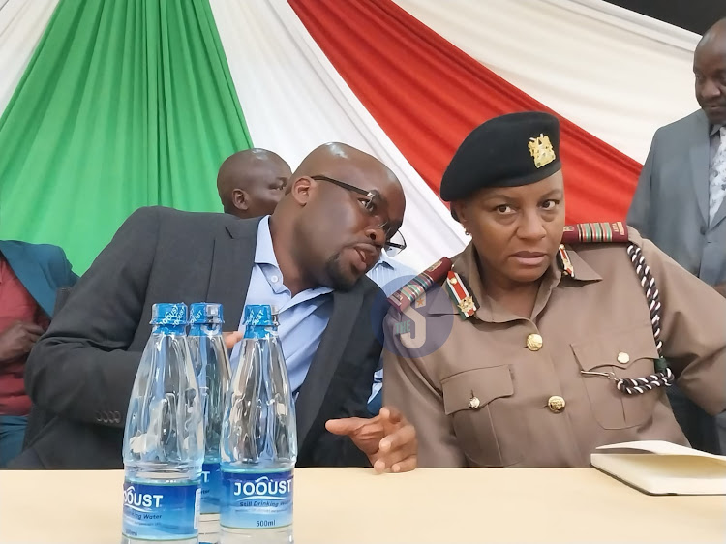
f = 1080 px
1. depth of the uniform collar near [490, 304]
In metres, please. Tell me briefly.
Looks like 1.37 metres.
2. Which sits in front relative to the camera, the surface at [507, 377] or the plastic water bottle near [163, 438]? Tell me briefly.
The plastic water bottle near [163, 438], it seems.
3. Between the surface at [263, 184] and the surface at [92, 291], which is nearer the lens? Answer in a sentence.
It looks like the surface at [92, 291] is nearer.
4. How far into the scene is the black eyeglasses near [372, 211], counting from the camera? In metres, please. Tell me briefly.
Close to 1.48 metres.
